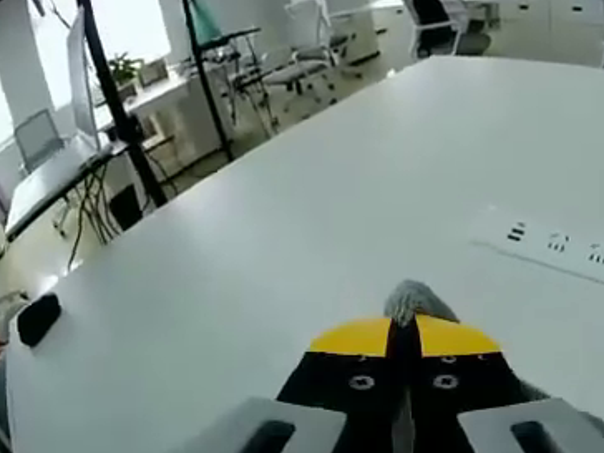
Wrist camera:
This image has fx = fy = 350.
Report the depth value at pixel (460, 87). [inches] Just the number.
24.0
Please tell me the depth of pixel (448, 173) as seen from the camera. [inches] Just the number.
15.7
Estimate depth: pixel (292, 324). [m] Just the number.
0.304
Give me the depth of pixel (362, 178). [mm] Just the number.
454
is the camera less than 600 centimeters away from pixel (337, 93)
Yes
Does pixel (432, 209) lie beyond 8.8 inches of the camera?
Yes
